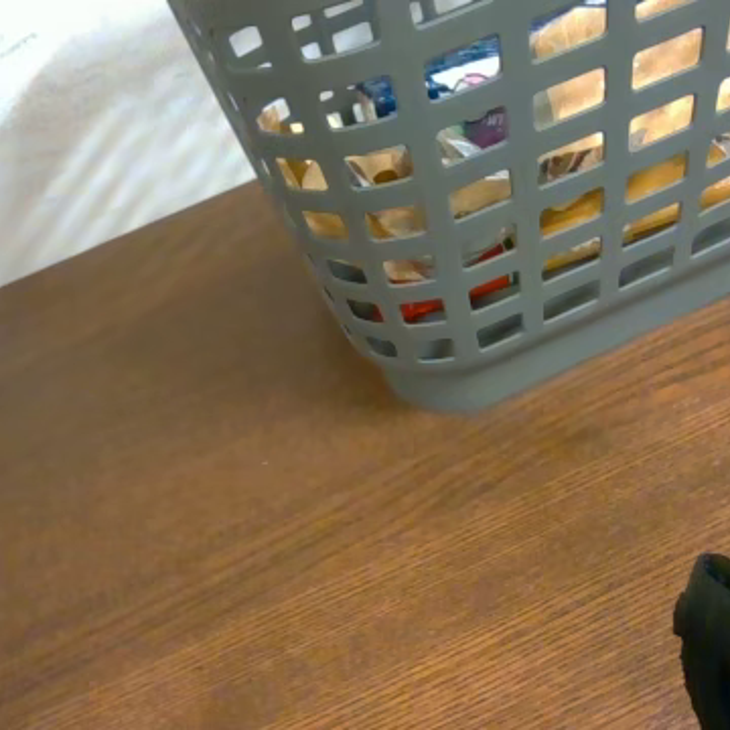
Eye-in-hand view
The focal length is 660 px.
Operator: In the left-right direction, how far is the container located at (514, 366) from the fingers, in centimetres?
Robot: right: 8
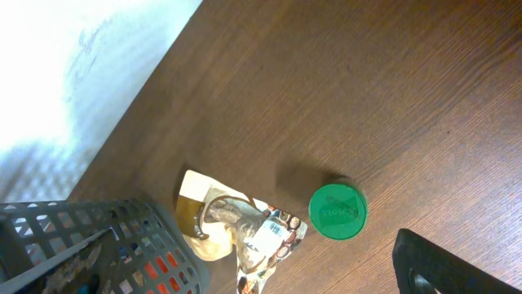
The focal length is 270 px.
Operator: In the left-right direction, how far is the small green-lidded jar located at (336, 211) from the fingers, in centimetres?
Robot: right: 9
